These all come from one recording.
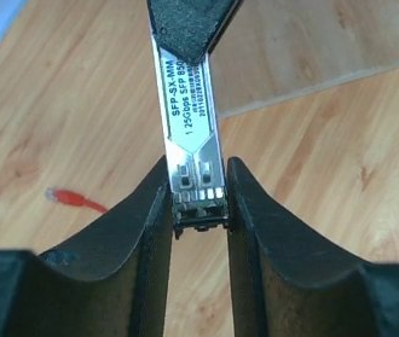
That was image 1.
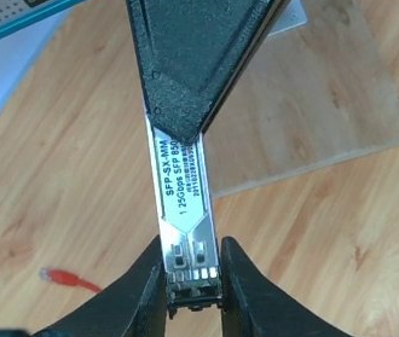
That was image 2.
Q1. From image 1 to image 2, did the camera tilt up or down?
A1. Up

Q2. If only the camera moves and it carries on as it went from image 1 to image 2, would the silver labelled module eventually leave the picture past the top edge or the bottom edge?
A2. The bottom edge

